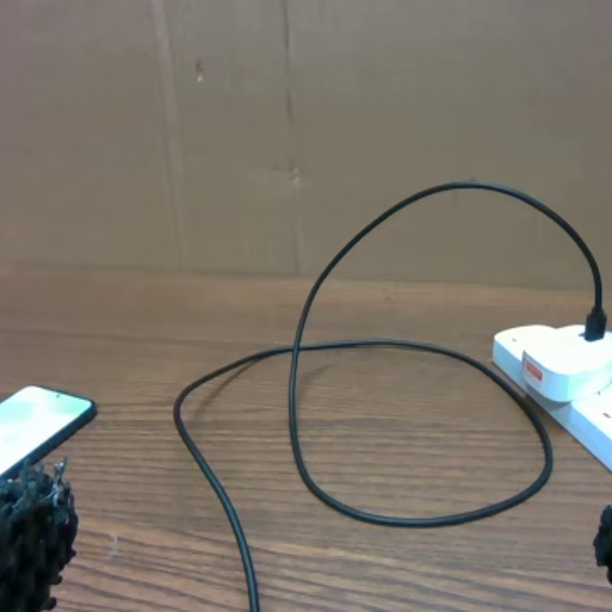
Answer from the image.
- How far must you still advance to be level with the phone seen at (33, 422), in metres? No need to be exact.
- 0.25 metres.
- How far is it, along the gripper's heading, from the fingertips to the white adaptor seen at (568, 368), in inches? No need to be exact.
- 10 inches.
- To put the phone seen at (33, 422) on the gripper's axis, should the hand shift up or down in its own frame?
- Down.
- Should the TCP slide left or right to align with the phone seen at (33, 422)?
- Left.
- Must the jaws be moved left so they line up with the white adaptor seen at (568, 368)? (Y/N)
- N.
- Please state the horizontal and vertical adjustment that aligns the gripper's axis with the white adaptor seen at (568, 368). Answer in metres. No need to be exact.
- 0.15 metres right and 0.12 metres down.
